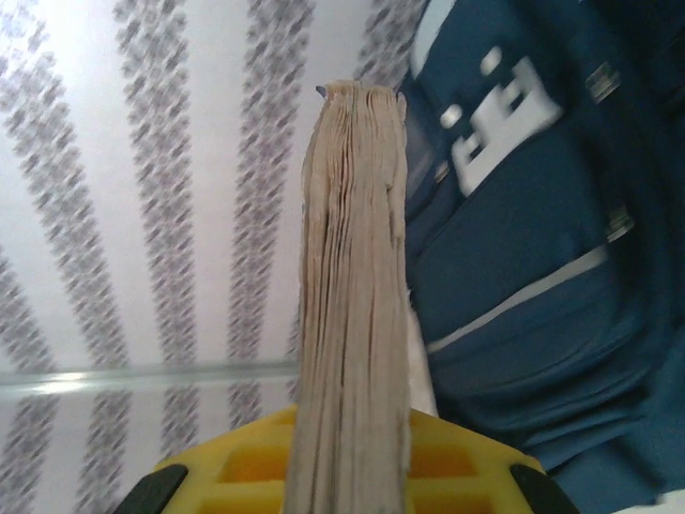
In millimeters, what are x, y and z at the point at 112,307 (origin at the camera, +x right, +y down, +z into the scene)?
(-413, 83, 751)

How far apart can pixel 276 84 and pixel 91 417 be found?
0.75 meters

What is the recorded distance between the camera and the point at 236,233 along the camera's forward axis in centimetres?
68.1

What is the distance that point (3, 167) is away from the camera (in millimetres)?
522

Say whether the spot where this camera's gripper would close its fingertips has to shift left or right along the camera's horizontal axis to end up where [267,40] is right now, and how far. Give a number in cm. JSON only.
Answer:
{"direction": "left", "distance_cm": 8.6}

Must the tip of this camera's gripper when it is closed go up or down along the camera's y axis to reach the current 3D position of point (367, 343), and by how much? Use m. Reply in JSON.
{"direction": "up", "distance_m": 0.022}

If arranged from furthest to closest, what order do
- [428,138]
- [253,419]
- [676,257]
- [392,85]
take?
1. [253,419]
2. [392,85]
3. [428,138]
4. [676,257]

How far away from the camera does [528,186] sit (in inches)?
11.43

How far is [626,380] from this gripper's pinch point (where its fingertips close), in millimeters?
210

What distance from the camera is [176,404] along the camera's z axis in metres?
0.89

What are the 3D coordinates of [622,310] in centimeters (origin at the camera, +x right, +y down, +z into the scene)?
(15.2, 2.6, 22.6)

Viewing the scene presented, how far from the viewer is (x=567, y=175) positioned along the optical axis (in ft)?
0.85

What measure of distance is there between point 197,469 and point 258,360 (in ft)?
3.11

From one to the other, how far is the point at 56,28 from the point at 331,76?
293 millimetres

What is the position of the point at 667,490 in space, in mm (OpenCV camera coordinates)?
(180, 127, 231)

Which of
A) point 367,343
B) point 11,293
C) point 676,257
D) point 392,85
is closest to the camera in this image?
point 367,343

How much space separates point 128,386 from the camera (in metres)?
0.89

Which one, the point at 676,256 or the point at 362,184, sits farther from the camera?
the point at 676,256

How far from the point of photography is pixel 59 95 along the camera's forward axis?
47.3 centimetres

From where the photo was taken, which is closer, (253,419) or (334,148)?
(334,148)

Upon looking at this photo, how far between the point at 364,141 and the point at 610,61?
0.807 feet

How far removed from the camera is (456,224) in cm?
37.8

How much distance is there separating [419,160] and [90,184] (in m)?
0.44

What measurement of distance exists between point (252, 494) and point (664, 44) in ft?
0.94

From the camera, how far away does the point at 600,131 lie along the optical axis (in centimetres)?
24.8

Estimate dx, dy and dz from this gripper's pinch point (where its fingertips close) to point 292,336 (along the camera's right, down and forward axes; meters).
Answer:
(-0.111, 0.130, 0.837)

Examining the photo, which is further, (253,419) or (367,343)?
(253,419)
